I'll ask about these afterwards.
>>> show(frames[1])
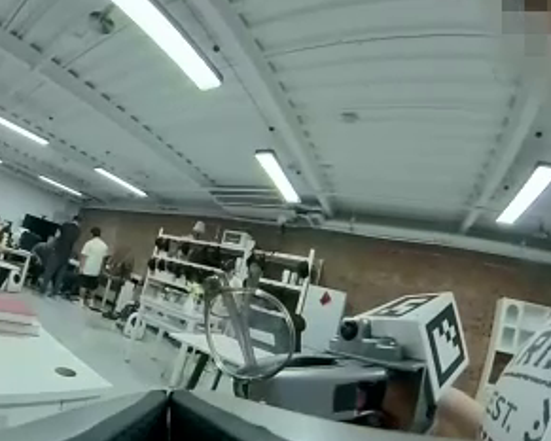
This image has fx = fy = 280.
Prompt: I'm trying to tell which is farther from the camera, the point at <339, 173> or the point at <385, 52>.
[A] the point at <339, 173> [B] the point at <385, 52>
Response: [A]

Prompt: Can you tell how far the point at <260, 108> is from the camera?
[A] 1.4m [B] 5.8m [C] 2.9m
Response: [C]

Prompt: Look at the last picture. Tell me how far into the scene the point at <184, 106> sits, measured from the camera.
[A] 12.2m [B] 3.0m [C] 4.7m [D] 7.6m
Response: [B]

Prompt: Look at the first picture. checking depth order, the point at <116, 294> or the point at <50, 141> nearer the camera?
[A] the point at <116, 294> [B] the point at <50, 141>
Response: [B]

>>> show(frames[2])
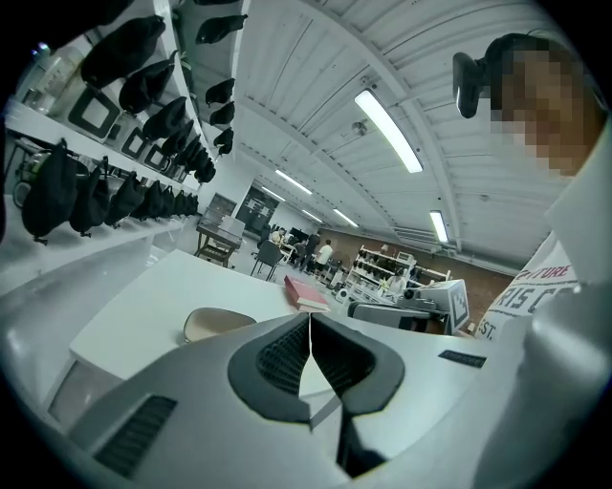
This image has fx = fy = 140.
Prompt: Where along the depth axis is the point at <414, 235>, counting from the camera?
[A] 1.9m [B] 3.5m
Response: [B]

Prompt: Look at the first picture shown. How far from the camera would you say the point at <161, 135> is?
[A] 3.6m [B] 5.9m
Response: [A]

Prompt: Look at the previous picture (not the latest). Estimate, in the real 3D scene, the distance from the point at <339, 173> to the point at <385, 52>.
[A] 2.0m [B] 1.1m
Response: [A]

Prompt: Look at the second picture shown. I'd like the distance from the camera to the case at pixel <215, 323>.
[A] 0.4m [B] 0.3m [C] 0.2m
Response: [B]

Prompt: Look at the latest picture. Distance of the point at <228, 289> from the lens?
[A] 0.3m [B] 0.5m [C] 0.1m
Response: [B]

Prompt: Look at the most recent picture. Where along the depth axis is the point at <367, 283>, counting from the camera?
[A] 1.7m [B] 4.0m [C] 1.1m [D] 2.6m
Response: [B]

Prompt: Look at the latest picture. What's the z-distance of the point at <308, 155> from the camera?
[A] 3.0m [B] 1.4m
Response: [A]

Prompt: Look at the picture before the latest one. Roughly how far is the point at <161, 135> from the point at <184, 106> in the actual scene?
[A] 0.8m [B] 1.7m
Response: [A]

